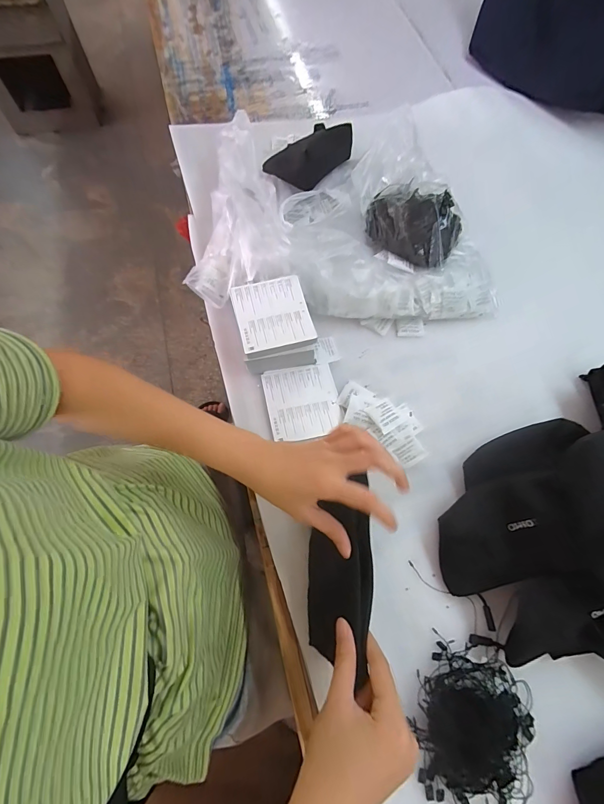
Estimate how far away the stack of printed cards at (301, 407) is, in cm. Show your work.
Endpoints: (295, 367), (308, 440)
True size: about 9.7 cm
Size in pixels = sqrt((308 - 295)^2 + (440 - 367)^2) = 74 px
Focal length: about 360 px
Depth = focal length * true size / size in pixels = 360 * 9.7 / 74 = 47.2 cm
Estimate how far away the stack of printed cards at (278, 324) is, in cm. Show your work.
Endpoints: (265, 281), (287, 368)
True size: about 11.9 cm
Size in pixels = sqrt((287 - 265)^2 + (368 - 281)^2) = 90 px
Depth = focal length * true size / size in pixels = 360 * 11.9 / 90 = 47.6 cm
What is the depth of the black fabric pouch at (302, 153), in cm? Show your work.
Endpoints: (276, 177), (351, 124)
True size: about 14.9 cm
Size in pixels = sqrt((351 - 276)^2 + (177 - 124)^2) = 92 px
Depth = focal length * true size / size in pixels = 360 * 14.9 / 92 = 58.3 cm
